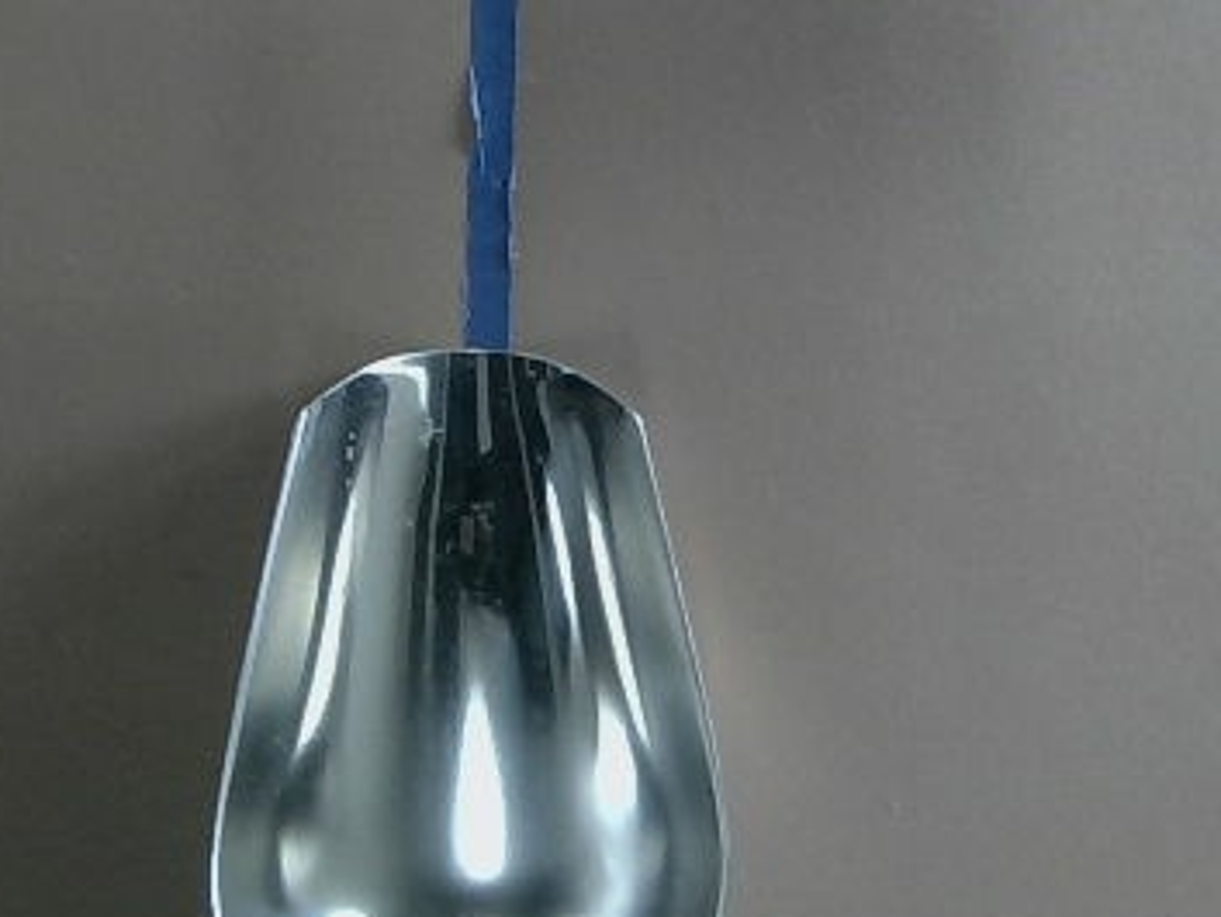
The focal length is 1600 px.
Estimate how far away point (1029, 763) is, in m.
0.343
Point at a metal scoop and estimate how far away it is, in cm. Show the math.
Location: (468, 856)
Edge pixels: (234, 729), (714, 759)
Size in pixels = √((714 - 234)² + (759 - 729)²) = 481 px
Real size ≈ 9.4 cm
Distance = focal length · real size / size in pixels = 1600 · 9.4 / 481 = 31.3 cm
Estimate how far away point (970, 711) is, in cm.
34.3
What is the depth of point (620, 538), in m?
0.324
